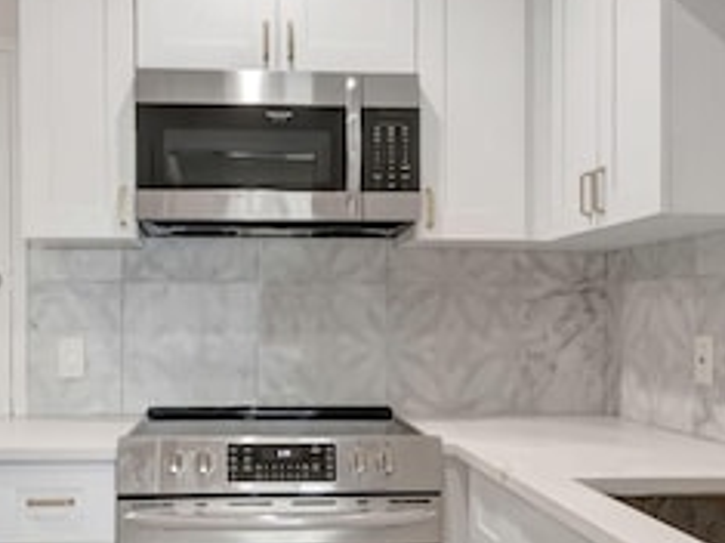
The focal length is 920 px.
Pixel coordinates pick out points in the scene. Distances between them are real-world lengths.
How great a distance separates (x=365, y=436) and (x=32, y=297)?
3.71 feet

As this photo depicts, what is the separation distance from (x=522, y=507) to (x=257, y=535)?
2.13 ft

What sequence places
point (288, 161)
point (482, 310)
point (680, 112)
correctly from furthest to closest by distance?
point (482, 310) → point (288, 161) → point (680, 112)

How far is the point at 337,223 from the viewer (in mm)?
2412

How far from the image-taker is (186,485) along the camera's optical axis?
2059mm

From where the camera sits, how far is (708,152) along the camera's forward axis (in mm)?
1913

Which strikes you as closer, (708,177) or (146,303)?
(708,177)

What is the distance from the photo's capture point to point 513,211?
2.53 meters

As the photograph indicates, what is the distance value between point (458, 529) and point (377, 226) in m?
0.82

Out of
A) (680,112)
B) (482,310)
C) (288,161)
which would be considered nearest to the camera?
(680,112)

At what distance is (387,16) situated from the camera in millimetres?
2477

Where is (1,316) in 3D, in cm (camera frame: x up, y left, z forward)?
(-14, 108, 265)

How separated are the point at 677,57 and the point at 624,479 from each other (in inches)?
33.1

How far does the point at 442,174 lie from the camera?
2491 mm

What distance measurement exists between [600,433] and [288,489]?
825 millimetres

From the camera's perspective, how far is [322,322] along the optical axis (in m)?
2.72

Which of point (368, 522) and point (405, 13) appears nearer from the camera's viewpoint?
point (368, 522)

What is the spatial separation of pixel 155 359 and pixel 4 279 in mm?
515

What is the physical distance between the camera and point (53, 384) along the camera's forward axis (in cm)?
263

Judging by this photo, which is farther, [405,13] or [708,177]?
[405,13]

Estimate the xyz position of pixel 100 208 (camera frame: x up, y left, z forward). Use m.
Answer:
(0.16, 0.69, 2.35)

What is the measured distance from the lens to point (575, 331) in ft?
9.32

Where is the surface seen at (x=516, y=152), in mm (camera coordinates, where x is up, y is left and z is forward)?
(314, -405, 2537)
